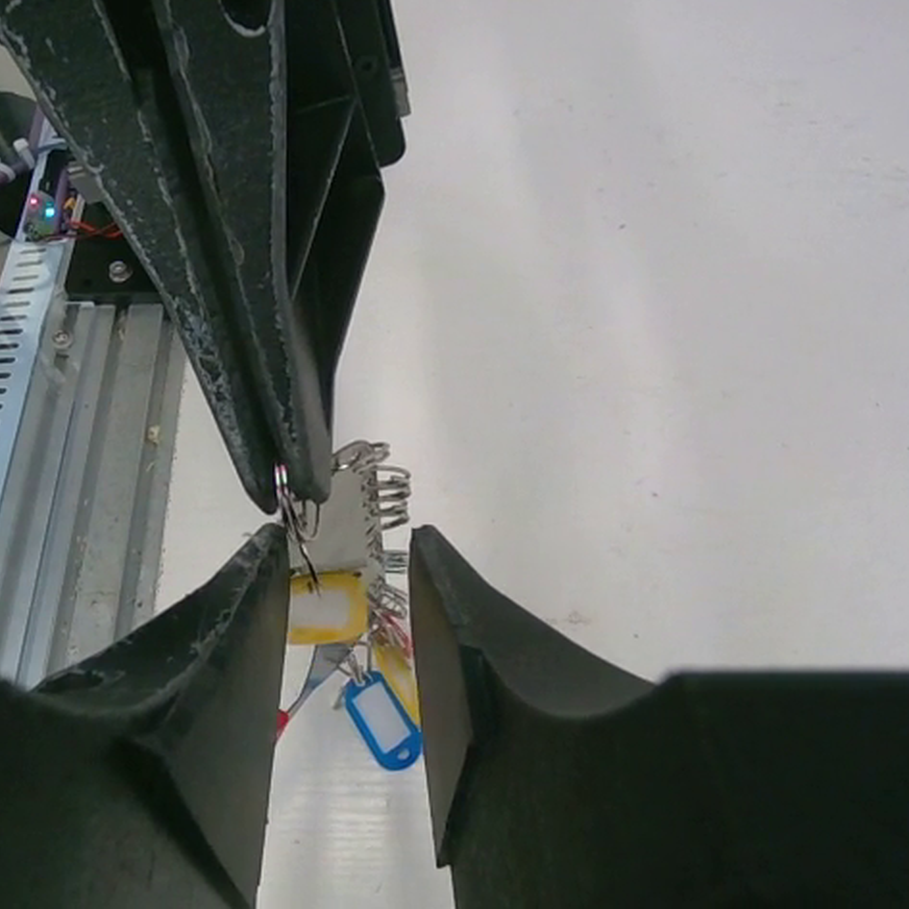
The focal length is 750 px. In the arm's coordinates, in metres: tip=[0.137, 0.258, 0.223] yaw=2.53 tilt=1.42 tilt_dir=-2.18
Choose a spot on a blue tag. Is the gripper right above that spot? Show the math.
Blue tag: at (381, 717)
Where the gripper would land: (362, 734)
Offset right in the picture: about 0.008 m
Offset up in the picture: about 0.007 m
Picture right, in the arm's axes = (cos(yaw), sin(yaw)) = (cos(2.53), sin(2.53)) = (-0.819, 0.574)
Picture up, in the arm's axes = (-sin(yaw), cos(yaw)) = (-0.574, -0.819)
Move = offset right * picture right + offset up * picture up = 0.008 * (-0.819, 0.574) + 0.007 * (-0.574, -0.819) = (-0.011, -0.001) m
Target = tip + move = (0.137, 0.258) + (-0.011, -0.001) = (0.126, 0.257) m
Length of the move = sqrt((-0.011)^2 + (-0.001)^2) = 0.011 m
Lined up (within 0.02 m)? 0.011 < 0.02, so yes
